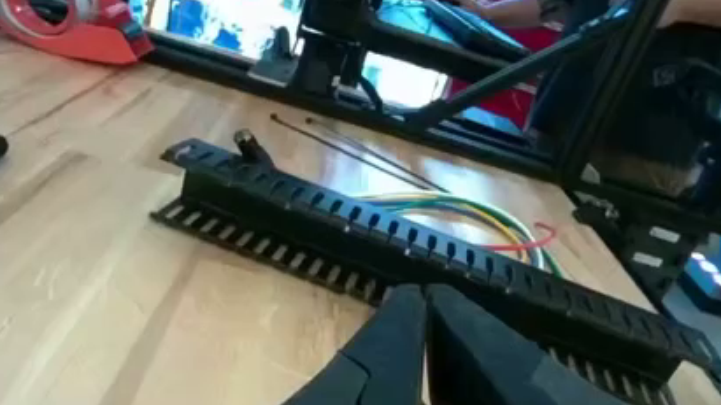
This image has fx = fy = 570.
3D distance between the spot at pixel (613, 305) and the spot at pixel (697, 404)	92 mm
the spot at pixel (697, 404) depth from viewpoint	399 mm
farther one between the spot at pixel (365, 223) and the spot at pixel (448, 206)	the spot at pixel (448, 206)
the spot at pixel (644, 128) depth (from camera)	907 mm
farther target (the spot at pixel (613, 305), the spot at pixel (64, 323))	the spot at pixel (613, 305)
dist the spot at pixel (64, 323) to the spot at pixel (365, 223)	205 mm
